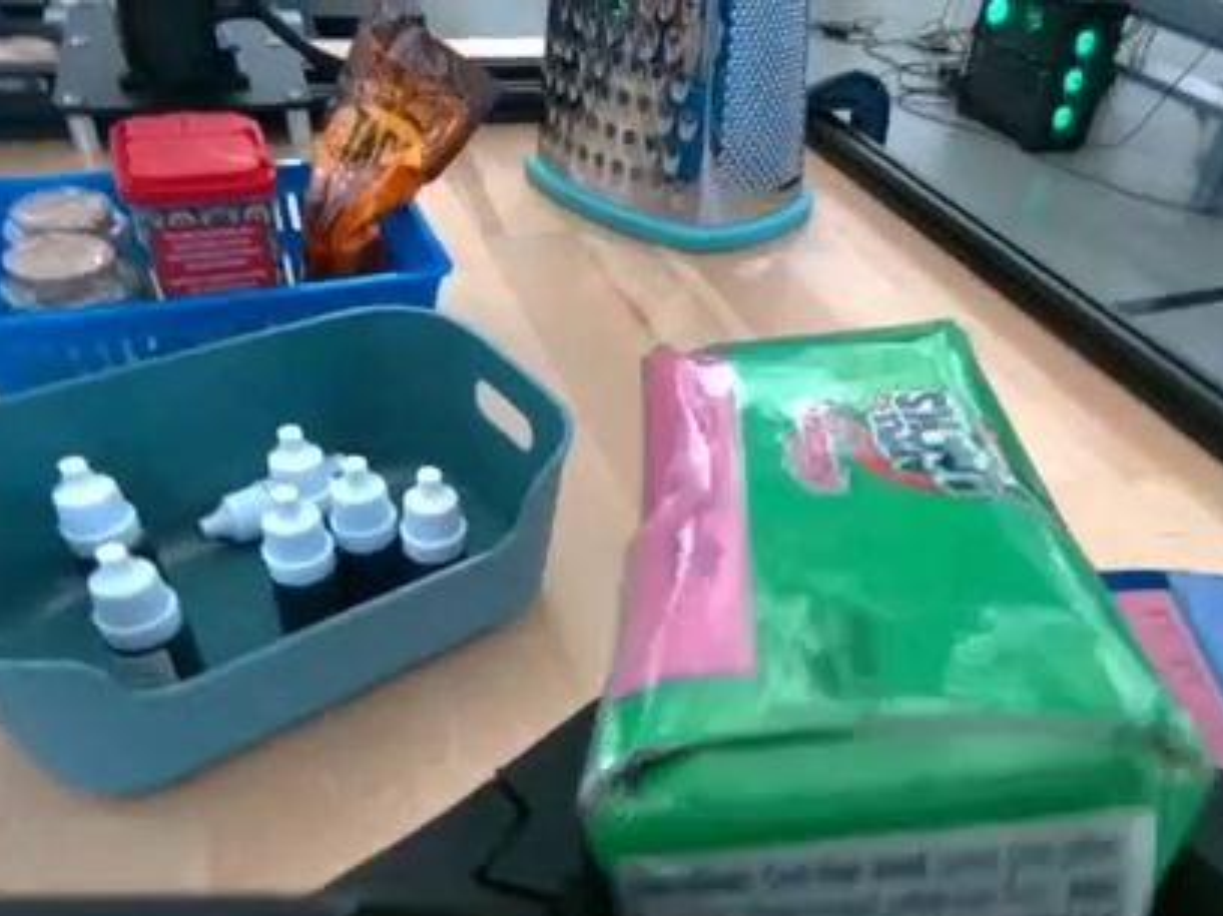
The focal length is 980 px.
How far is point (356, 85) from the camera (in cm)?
37.6
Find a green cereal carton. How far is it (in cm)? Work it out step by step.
Position in the image: (899, 770)
Endpoints: (605, 701), (1170, 701)
Size in pixels = 1170 - 605 = 565 px
Actual size: about 3.9 cm
Distance from the camera = focal length * actual size / size in pixels = 980 * 3.9 / 565 = 6.8 cm
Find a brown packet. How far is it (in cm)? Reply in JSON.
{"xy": [413, 91], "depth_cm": 36.2}
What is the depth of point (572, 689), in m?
0.28
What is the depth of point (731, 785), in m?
0.06
